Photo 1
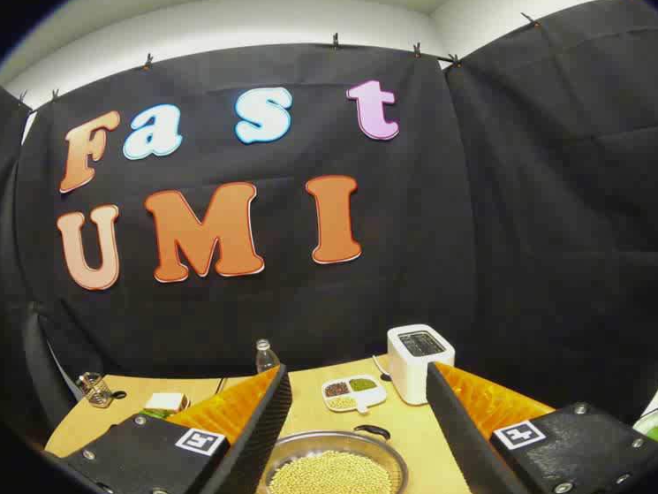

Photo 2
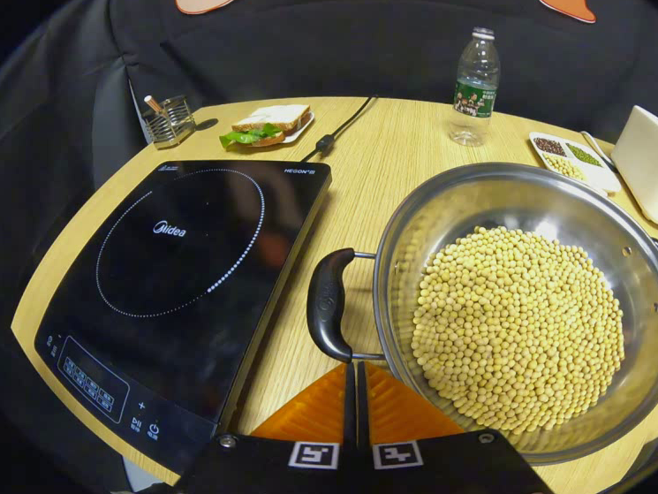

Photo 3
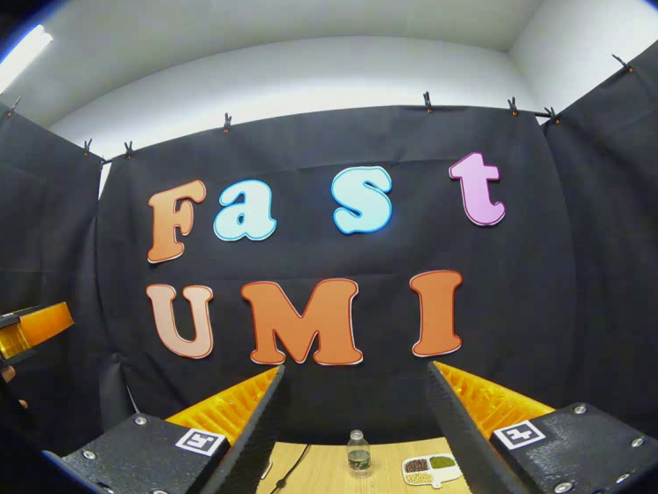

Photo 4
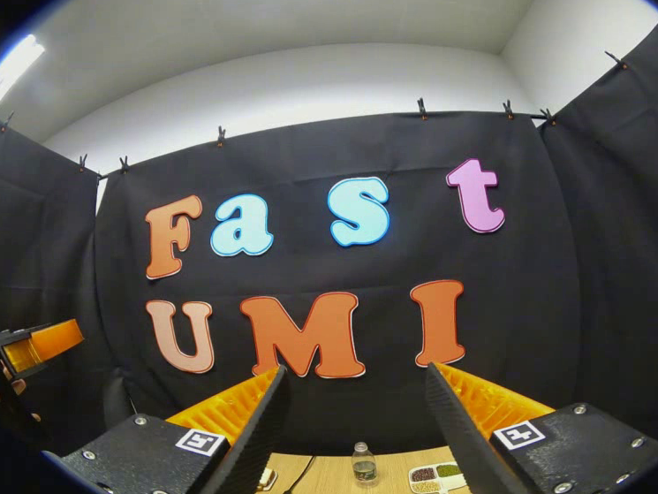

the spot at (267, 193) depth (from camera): 90.3 cm
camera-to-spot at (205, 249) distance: 88.8 cm
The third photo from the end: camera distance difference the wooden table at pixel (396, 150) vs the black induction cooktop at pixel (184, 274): 18.6 cm
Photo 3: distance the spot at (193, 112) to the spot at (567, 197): 212.1 cm
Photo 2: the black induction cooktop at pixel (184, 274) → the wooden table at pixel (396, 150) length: 34.6 cm
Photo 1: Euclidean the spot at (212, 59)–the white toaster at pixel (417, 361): 127.1 cm
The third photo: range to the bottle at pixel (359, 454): 53.3 cm
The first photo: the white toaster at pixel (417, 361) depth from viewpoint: 54.0 cm
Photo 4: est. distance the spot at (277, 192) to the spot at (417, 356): 75.0 cm
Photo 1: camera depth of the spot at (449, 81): 102.6 cm
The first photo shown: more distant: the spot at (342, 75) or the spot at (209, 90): The spot at (342, 75)
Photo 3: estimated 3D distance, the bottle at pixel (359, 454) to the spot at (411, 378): 35.6 cm
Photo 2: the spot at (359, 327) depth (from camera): 22.1 cm
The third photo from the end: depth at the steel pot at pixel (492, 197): 23.7 cm
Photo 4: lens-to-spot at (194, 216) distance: 90.8 cm
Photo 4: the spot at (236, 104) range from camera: 158.5 cm
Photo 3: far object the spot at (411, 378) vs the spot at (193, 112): The spot at (193, 112)
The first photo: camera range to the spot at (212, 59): 76.9 cm
